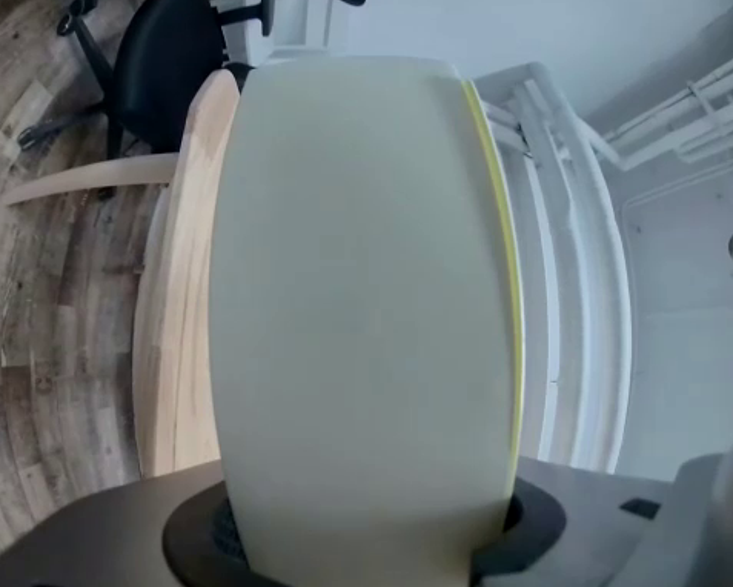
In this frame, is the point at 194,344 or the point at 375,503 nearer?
the point at 375,503

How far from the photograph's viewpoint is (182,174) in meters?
0.23

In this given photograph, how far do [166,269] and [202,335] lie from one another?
0.353 feet

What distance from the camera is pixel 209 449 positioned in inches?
10.01

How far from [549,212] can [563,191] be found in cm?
13.2

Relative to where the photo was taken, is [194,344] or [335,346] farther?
[194,344]

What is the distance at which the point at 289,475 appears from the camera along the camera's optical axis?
51 mm

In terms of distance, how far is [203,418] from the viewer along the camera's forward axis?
25.5 centimetres

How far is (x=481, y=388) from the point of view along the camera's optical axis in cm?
5.5

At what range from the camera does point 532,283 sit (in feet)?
3.70

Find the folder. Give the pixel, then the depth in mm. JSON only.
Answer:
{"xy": [360, 309], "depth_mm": 58}

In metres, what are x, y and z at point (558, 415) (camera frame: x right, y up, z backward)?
(0.891, -0.527, -0.783)

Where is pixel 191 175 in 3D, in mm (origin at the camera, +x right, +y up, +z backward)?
(-212, 152, -238)

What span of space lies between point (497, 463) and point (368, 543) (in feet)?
0.16

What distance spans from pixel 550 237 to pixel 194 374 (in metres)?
1.42

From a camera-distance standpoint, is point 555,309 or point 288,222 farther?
point 555,309

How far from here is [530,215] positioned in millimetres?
1172

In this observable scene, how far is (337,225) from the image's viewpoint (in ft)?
0.20
